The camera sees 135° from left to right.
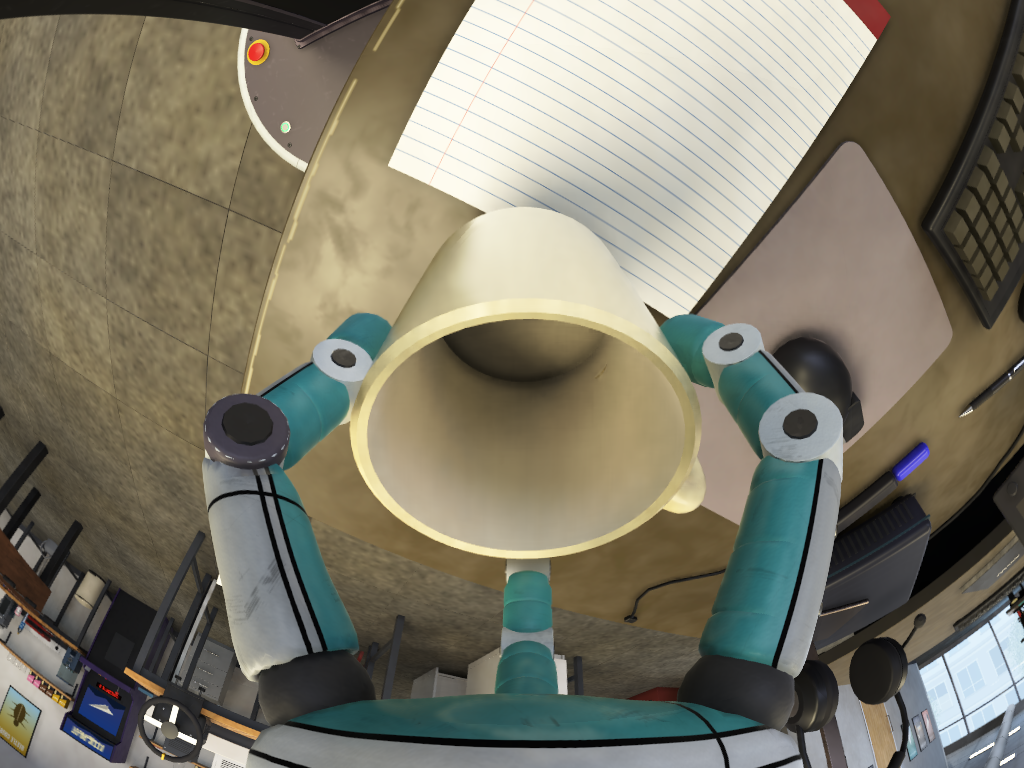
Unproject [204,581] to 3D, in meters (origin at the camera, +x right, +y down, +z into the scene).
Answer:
(-1.898, 1.219, 2.011)

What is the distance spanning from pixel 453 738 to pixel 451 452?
11.5cm

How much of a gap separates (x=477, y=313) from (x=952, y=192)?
0.303 m

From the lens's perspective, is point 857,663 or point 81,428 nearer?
point 857,663

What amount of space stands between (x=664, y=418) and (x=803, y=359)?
163 mm

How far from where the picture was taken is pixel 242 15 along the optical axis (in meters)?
0.309

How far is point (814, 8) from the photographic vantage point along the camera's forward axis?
4.55 inches

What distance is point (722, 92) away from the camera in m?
0.151

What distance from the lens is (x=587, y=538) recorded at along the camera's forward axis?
11.7cm

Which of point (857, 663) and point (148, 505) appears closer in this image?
point (857, 663)

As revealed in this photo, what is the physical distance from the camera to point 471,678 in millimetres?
2360

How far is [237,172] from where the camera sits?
0.826m

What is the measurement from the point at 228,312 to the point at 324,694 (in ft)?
4.285

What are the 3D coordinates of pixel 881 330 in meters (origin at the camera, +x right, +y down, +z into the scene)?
(0.250, -0.036, 0.217)

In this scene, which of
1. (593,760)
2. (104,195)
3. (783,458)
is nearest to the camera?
(593,760)

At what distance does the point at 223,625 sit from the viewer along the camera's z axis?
2664 millimetres

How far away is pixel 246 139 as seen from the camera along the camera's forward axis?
0.780 m

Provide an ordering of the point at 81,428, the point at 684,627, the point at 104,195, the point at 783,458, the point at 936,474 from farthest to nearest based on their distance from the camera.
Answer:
the point at 81,428
the point at 104,195
the point at 684,627
the point at 936,474
the point at 783,458

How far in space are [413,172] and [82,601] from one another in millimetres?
5343

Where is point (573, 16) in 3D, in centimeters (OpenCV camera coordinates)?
(2.6, -15.7, 13.7)

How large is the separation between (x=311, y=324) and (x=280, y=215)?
881 millimetres

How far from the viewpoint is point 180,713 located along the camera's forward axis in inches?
41.69

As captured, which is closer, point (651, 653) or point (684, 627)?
point (684, 627)
